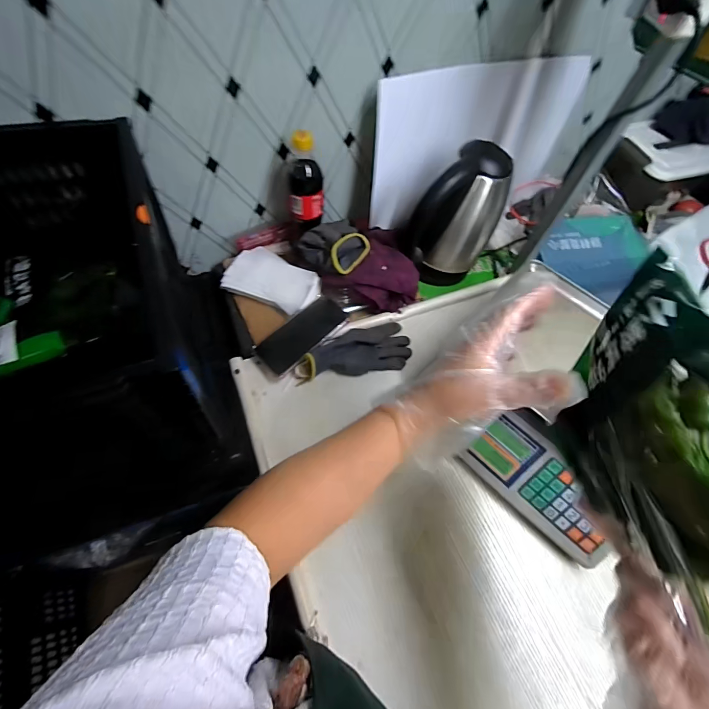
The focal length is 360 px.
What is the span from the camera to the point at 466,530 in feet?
1.670

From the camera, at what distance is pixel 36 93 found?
0.417 meters

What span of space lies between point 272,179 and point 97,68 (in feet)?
0.843

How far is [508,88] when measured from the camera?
632mm

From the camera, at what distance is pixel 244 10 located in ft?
1.396

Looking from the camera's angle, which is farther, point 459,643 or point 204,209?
point 204,209

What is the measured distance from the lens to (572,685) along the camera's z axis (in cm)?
43.9

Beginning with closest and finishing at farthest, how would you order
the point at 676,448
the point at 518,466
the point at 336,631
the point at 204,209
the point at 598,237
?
the point at 676,448 → the point at 336,631 → the point at 518,466 → the point at 204,209 → the point at 598,237

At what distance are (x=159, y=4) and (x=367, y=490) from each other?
557mm

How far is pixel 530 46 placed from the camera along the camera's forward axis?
0.589 metres

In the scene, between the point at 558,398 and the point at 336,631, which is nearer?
the point at 558,398

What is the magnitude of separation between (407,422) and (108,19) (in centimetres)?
53.4

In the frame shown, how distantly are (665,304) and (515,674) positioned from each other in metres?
0.475

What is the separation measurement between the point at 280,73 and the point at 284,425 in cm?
50.3

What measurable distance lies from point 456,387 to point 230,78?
0.503 metres

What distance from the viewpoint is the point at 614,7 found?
23.43 inches

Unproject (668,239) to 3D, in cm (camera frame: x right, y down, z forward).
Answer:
(69.7, -25.4, 79.6)

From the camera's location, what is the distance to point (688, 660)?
10.09 inches

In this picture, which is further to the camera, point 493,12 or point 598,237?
point 598,237

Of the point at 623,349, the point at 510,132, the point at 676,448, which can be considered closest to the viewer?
the point at 676,448

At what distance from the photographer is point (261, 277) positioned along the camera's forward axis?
26.15 inches

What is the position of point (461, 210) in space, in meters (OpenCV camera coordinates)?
(0.185, -0.250, 0.625)

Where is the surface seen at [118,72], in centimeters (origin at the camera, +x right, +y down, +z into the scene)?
(-28.5, -34.0, 43.3)
